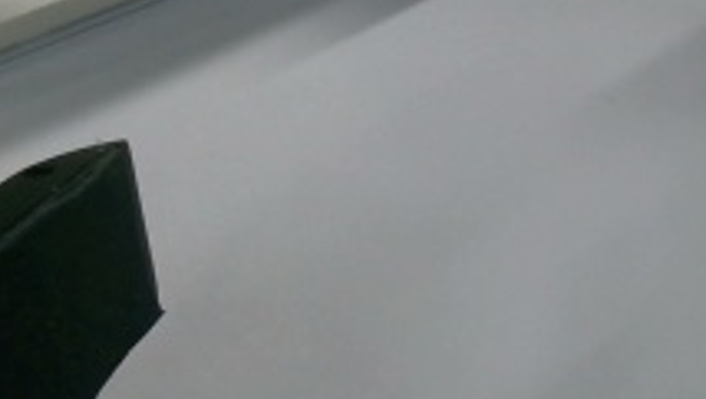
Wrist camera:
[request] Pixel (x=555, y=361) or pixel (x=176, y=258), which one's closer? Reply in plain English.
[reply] Pixel (x=555, y=361).
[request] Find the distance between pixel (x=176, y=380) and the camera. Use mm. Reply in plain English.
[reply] About 173 mm.
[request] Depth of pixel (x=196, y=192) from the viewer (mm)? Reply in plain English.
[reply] Approximately 213 mm.
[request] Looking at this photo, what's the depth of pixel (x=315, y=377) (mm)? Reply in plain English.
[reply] That's 170 mm.
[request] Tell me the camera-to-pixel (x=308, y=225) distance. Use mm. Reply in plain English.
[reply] 201 mm from the camera.
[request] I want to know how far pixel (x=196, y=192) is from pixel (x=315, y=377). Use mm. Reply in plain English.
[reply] Close to 71 mm.
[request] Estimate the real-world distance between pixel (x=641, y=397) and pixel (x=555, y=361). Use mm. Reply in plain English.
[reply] About 21 mm.
